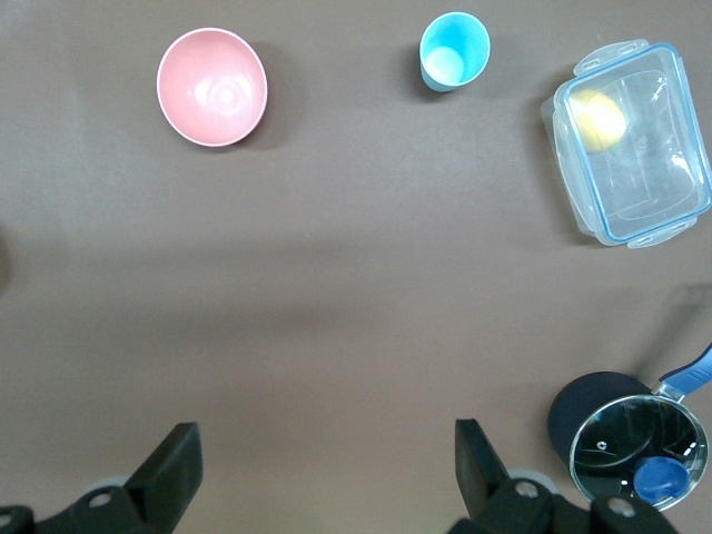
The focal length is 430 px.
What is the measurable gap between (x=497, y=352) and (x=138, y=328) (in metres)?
0.53

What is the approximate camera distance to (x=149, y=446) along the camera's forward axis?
663 millimetres

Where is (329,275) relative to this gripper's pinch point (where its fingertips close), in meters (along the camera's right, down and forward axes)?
(-0.030, -0.051, 0.443)

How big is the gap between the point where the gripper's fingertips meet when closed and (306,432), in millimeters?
528

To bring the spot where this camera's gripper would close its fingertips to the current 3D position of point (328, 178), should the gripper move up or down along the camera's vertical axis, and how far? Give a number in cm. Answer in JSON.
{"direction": "up", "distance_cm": 18.2}

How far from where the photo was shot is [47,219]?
0.60 m

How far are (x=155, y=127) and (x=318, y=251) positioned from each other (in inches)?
10.92

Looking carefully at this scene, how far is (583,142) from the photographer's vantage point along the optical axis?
0.51 m

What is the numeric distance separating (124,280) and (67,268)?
0.277ft

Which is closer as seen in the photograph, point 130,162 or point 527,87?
point 527,87

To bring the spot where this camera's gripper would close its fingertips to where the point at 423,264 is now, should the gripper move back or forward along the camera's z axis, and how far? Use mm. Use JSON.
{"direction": "forward", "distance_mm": 435}

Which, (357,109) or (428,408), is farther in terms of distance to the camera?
(428,408)

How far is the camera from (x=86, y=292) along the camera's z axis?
2.048 feet

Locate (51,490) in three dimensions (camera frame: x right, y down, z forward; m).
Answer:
(-0.491, 0.354, 0.683)

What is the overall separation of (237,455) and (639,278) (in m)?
0.64

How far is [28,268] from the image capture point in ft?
2.03

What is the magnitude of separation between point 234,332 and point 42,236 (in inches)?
11.99

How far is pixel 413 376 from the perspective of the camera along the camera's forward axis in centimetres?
63.0

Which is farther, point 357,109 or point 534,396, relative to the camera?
point 534,396

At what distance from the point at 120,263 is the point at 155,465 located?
0.57 m

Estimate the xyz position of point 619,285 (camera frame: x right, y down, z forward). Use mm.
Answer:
(362, 23, 594)

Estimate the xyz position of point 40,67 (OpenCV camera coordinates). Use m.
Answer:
(-0.423, -0.268, 0.567)

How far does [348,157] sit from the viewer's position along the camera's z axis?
0.58 m

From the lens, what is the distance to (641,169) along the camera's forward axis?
0.54 m

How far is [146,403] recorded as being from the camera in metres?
0.65
